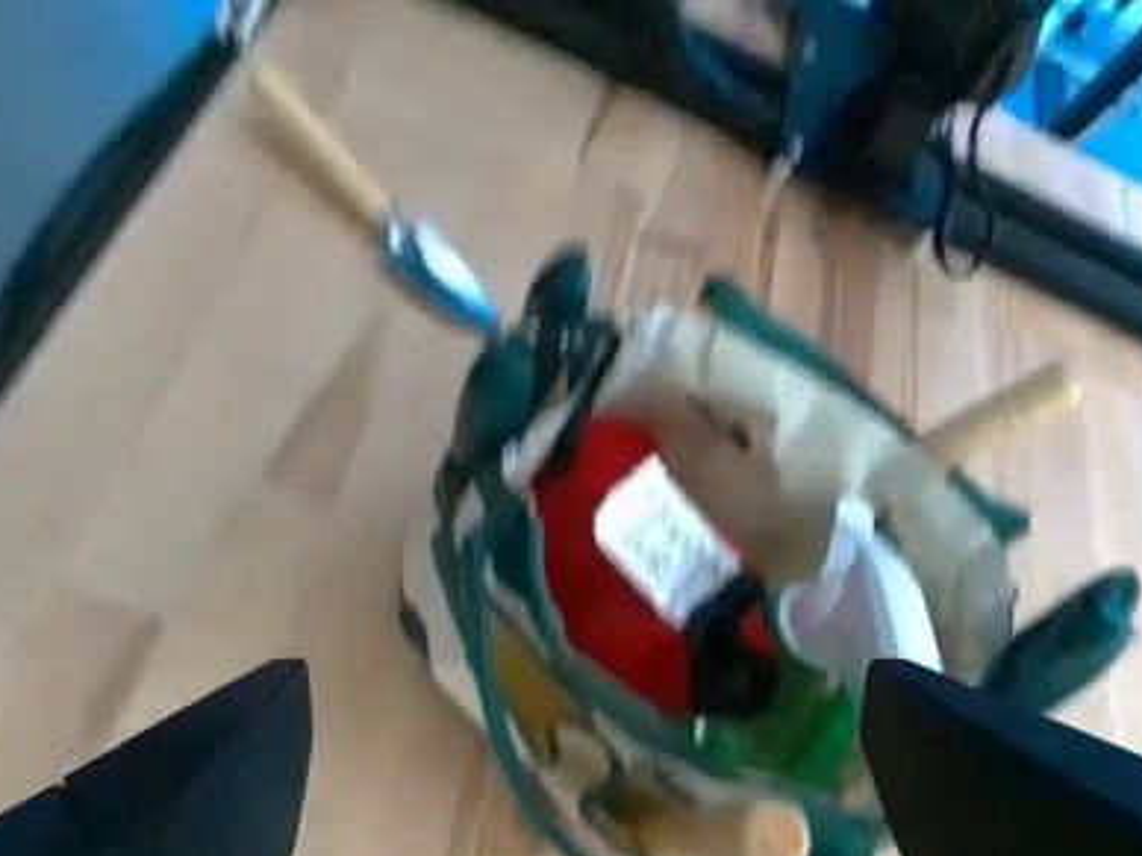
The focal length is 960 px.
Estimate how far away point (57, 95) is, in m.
0.459
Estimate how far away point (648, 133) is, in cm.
58.4
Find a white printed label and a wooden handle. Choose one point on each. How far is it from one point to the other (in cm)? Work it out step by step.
White printed label: pixel (657, 539), depth ≈ 25.3 cm
Wooden handle: pixel (304, 127), depth ≈ 46.9 cm
Difference in the image plane ≈ 24.6 cm
Depth difference = 46.9 − 25.3 = 21.6 cm
Total distance = √(difference in the image plane² + depth difference²) = √(24.6² + 21.6²) = 32.7 cm
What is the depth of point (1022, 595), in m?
0.512
